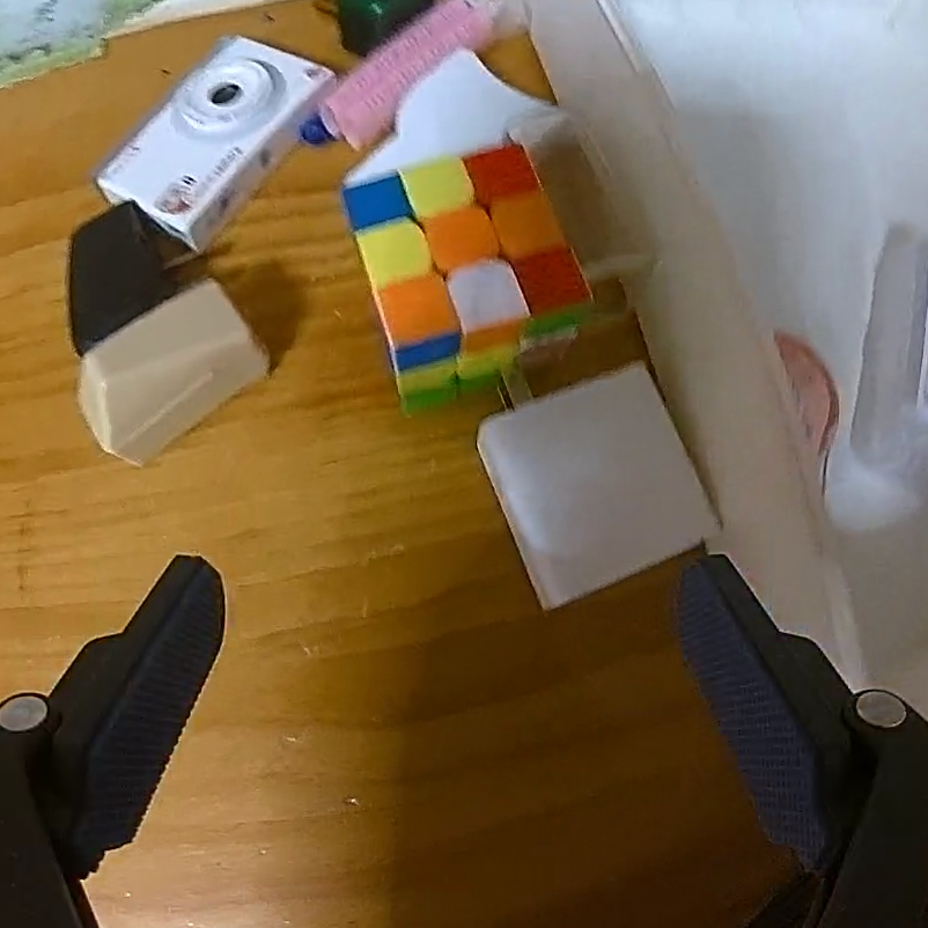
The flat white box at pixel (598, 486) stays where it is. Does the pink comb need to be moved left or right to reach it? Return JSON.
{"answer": "right"}
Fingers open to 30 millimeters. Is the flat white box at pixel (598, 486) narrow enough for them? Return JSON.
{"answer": false}
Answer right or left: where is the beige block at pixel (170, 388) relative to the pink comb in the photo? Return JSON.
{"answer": "left"}
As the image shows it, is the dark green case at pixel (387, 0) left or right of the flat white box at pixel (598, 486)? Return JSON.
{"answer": "left"}
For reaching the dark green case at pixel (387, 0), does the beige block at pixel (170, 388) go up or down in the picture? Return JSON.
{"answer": "up"}
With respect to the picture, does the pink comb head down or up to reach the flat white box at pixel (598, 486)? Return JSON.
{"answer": "down"}
